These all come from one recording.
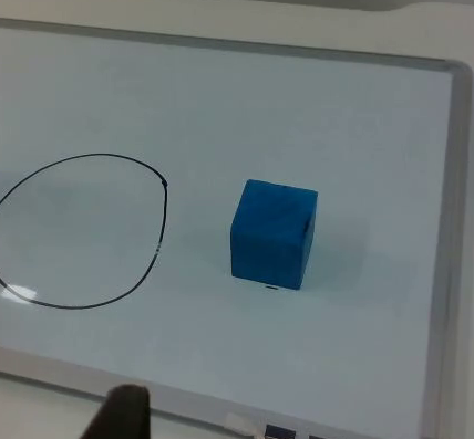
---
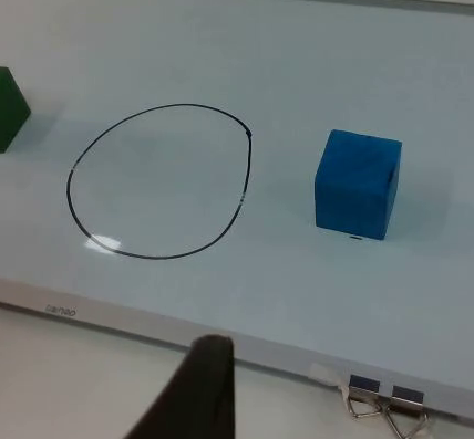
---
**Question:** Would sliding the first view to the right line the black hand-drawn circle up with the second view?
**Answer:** yes

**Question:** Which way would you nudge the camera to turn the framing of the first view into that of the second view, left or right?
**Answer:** left

